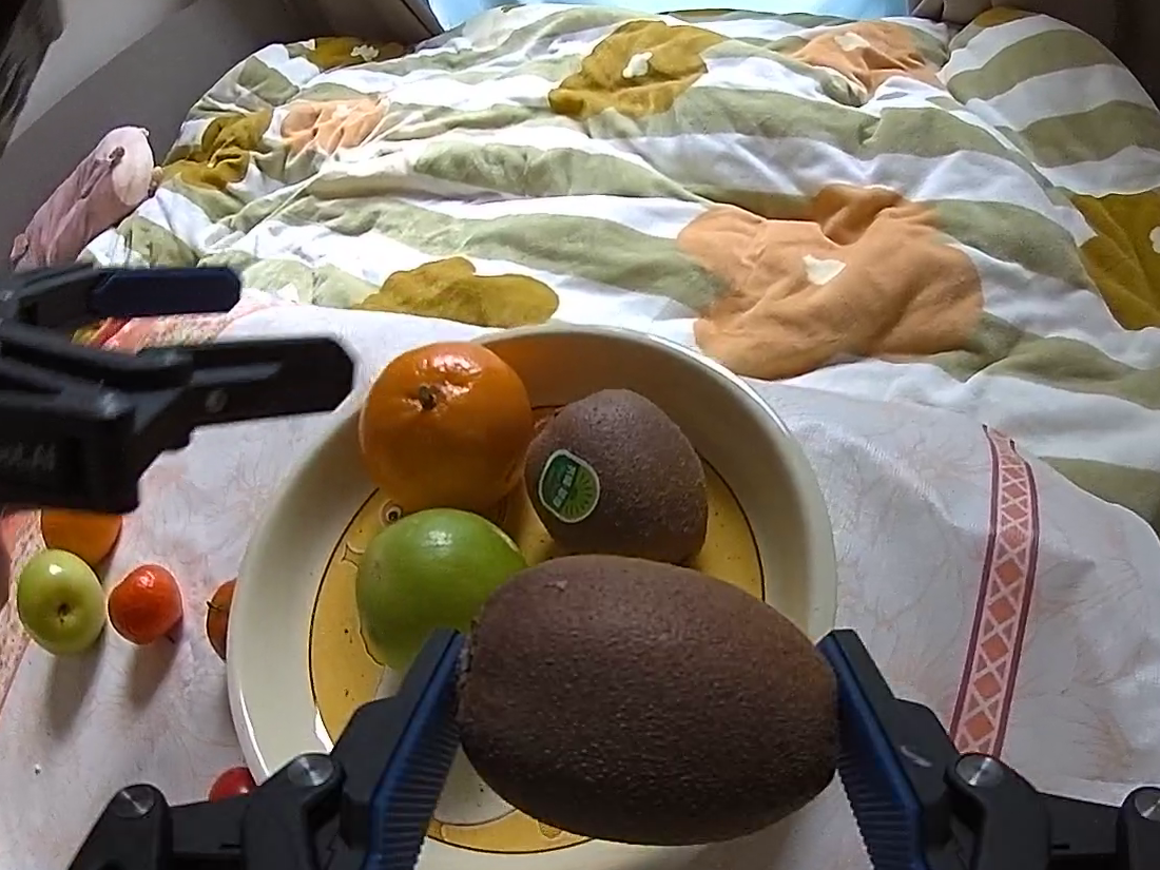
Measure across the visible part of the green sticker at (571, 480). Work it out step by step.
True size ≈ 1.8 cm
Edge pixels: (555, 515), (583, 458)
Apparent size = √((583 - 555)² + (515 - 458)²) = 64 px
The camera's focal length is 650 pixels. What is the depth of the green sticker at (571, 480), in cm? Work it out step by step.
Distance from the camera = focal length · true size / apparent size = 650 · 1.8 / 64 = 18.3 cm
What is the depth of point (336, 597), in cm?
22.1
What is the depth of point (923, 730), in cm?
8.2
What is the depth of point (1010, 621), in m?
0.172
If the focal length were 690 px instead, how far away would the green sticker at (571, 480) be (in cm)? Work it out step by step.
Distance from the camera = focal length · true size / apparent size = 690 · 1.8 / 64 = 19.4 cm
